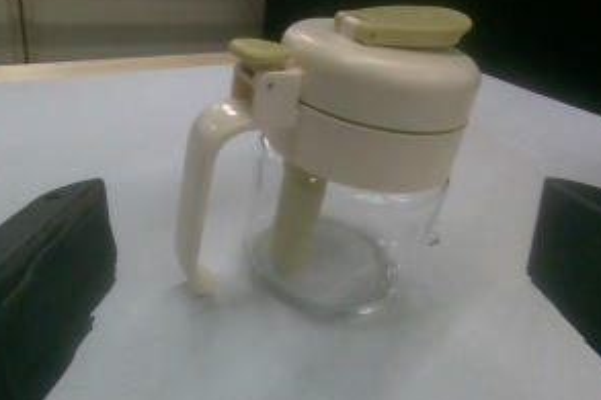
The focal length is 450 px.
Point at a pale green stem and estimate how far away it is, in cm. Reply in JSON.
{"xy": [294, 218], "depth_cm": 18.2}
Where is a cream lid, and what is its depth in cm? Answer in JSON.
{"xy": [386, 91], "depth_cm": 14.7}
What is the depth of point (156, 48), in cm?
159.7
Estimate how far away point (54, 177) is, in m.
0.26
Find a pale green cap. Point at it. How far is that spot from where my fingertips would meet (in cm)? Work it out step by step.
Where the fingertips would meet: pixel (315, 196), depth ≈ 11.4 cm
Pale green cap: pixel (405, 23), depth ≈ 16.0 cm
Ahead = object depth − fingertip depth = 16.0 − 11.4 = 4.6 cm
Right of the fingertips ≈ 3.7 cm
Down from the fingertips ≈ -5.9 cm
Total distance = √(ahead² + right² + down²) = √(4.6² + 3.7² + (-5.9)²) = 8.3 cm
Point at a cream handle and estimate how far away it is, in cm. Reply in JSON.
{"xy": [204, 189], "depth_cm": 16.6}
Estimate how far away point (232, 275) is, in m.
0.21
